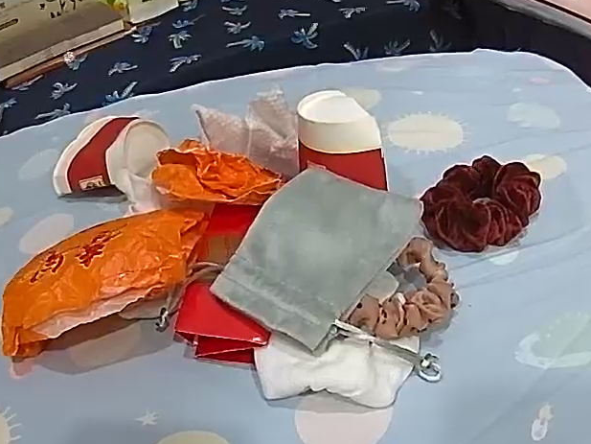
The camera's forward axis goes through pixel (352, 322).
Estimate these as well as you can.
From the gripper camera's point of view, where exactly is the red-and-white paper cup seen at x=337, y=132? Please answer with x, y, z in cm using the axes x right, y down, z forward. -1.1, -9.1, 30.9
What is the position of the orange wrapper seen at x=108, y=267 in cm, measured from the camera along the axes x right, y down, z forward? -13.2, -1.9, 29.4
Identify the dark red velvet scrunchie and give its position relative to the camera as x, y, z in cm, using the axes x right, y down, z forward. 7.3, -5.6, 33.8
